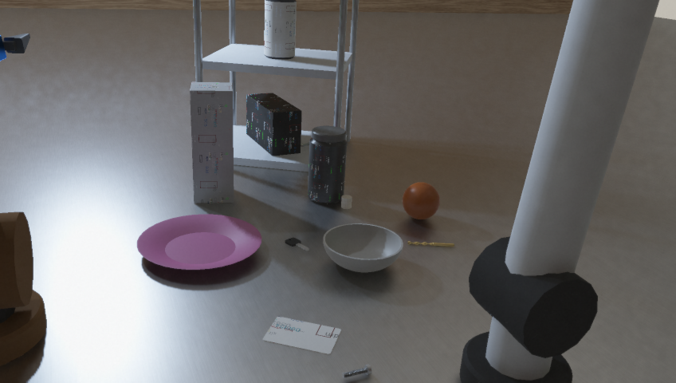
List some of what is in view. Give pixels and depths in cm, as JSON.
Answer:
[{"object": "plate", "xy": [198, 242], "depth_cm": 96.3}, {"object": "card", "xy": [302, 335], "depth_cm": 75.5}, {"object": "bolt", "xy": [358, 372], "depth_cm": 68.6}, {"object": "ball", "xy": [421, 200], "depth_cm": 106.0}]

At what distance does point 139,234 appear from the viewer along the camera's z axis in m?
0.986

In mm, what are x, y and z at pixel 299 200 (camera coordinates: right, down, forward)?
(-73, 17, 1149)

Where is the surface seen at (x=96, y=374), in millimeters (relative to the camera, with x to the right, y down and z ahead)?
(-264, 200, 670)

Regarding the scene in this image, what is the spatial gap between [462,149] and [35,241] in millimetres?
969

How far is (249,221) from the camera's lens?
105.3 cm

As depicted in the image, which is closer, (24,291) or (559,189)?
(559,189)

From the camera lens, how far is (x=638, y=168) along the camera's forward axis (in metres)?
1.436

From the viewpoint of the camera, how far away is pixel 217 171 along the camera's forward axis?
109.4cm

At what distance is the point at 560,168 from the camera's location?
568mm

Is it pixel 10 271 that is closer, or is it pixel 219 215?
pixel 10 271

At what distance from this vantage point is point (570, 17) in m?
0.554

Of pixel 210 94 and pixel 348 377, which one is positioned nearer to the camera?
pixel 348 377

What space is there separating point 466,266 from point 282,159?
1.707 ft

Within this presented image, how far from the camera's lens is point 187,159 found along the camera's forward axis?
4.340ft

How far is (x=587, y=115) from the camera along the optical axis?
54.6 cm

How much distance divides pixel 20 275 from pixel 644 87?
234.3 cm

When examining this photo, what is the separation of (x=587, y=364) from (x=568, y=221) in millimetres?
249
